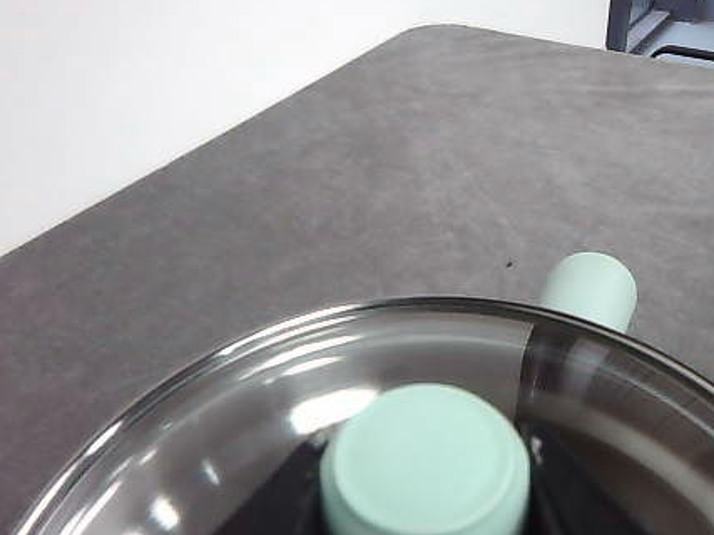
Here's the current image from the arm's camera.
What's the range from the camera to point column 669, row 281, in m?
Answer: About 0.440 metres.
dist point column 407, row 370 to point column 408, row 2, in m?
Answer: roughly 0.701 metres
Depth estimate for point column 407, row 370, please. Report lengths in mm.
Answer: Maybe 164 millimetres.
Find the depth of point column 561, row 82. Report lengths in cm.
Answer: About 67.9 centimetres.
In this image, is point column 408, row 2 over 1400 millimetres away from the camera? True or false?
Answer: False.
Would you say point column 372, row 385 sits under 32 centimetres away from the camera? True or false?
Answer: True.
